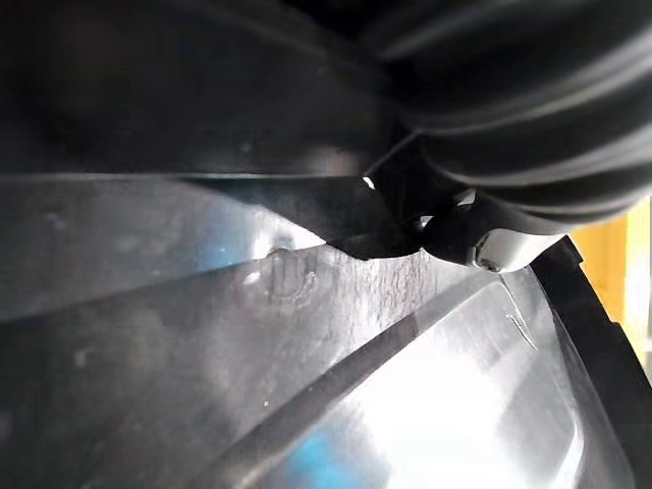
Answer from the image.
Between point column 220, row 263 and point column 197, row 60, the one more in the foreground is point column 197, row 60.
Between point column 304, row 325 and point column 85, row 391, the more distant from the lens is point column 304, row 325.
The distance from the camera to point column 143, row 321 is 9cm.
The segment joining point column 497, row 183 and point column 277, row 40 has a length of 6cm.
